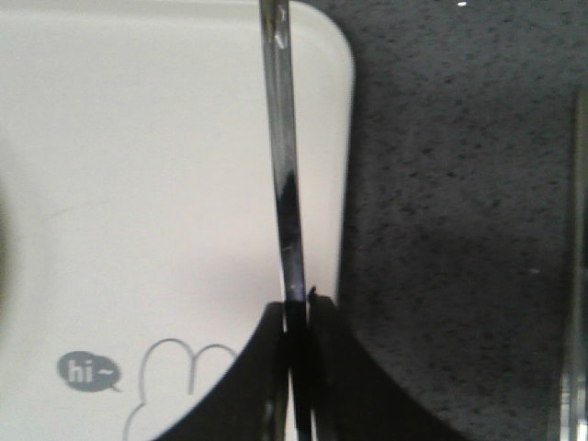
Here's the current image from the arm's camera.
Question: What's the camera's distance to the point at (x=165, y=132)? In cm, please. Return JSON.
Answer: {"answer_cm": 21.8}

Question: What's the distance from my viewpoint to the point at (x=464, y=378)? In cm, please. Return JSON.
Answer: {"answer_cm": 19.0}

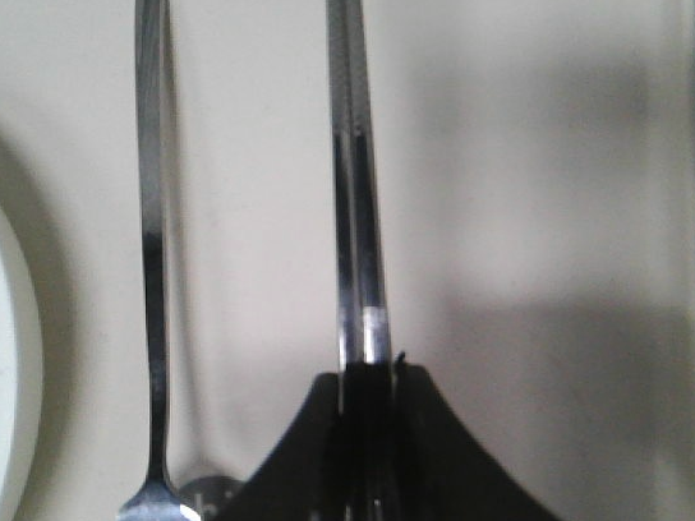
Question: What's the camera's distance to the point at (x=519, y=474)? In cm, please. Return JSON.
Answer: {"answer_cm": 15.2}

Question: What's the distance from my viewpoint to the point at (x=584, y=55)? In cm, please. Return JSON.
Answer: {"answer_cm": 15.6}

